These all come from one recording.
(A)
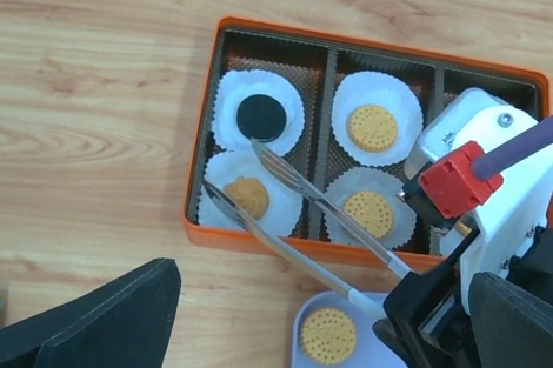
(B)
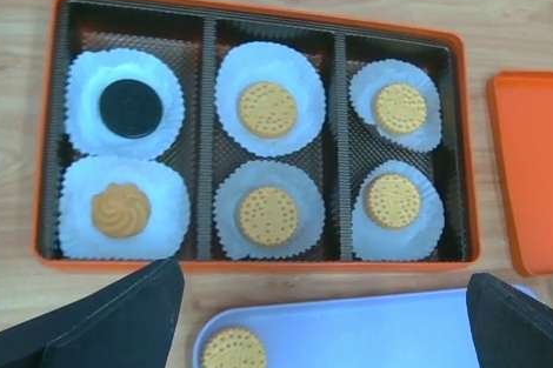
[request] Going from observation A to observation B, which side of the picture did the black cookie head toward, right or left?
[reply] left
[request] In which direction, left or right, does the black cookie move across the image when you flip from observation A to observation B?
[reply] left
